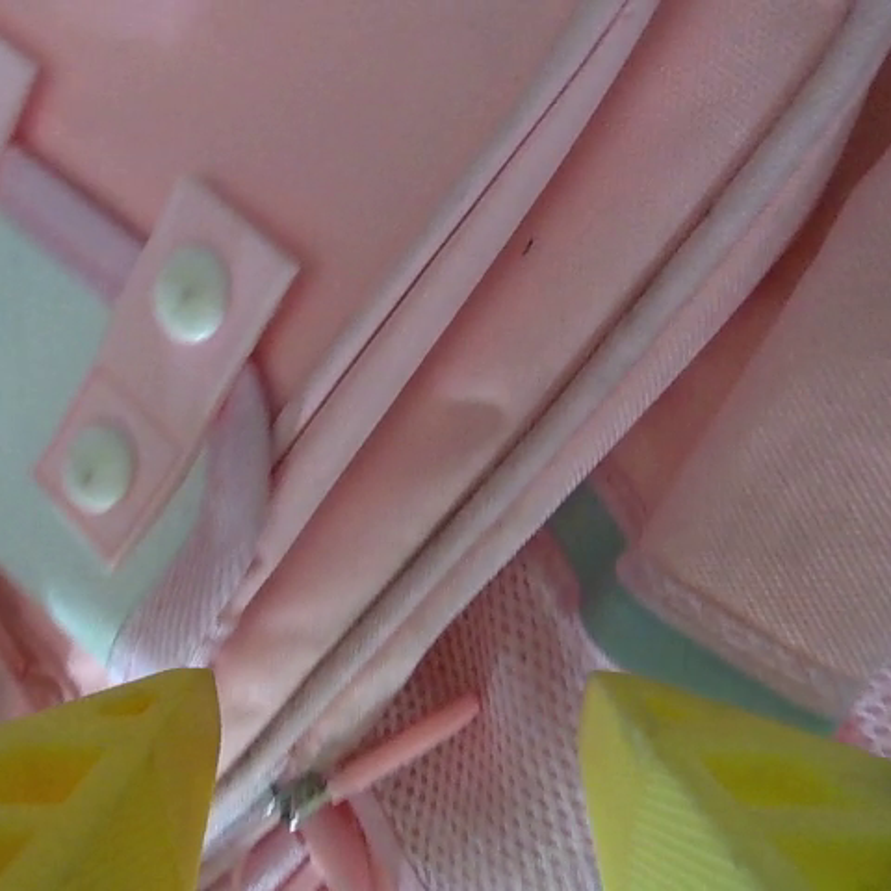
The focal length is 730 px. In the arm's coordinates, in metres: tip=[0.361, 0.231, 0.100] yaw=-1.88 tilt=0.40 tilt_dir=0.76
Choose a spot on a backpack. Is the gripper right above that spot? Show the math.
Backpack: pixel (413, 362)
Where the gripper would land: (444, 632)
Offset right in the picture ≈ -0.004 m
Offset up in the picture ≈ 0.043 m
Picture right, in the arm's axes = (cos(yaw), sin(yaw)) = (cos(-1.88), sin(-1.88)) = (-0.304, -0.953)
Picture up, in the arm's axes = (-sin(yaw), cos(yaw)) = (0.953, -0.304)
Move = offset right × picture right + offset up × picture up = -0.004 × (-0.304, -0.953) + 0.043 × (0.953, -0.304) = (0.042, -0.009) m
New position = tip + move = (0.361, 0.231) + (0.042, -0.009) = (0.403, 0.222) m
Distance to move = √(0.042² + (-0.009)²) = 0.043 m
Lined up (within 0.02 m)? 0.043 ≥ 0.02, so no
